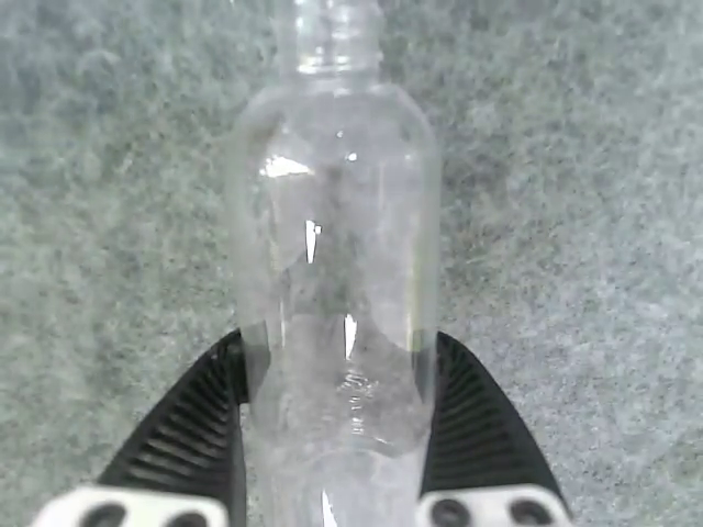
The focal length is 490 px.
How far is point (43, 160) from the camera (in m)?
0.116
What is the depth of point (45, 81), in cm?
11.2
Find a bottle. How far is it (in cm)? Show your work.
Location: (333, 169)
Edge pixels: (233, 263), (437, 263)
Apparent size = 437 - 233 = 204 px
Physical size ≈ 5.4 cm
Distance from the camera = focal length · physical size / apparent size = 490 · 5.4 / 204 = 13.0 cm
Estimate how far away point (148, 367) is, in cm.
13.4
